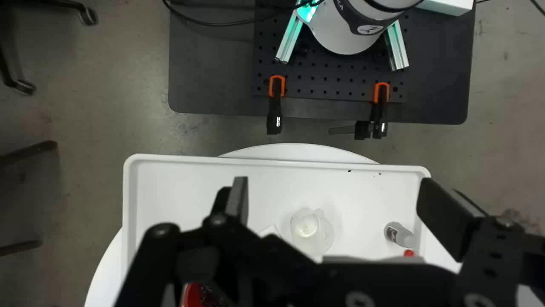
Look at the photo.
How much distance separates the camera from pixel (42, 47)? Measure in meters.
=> About 1.4 meters.
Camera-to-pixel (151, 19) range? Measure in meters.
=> About 1.4 meters.
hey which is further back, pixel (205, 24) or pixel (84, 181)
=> Pixel (84, 181).
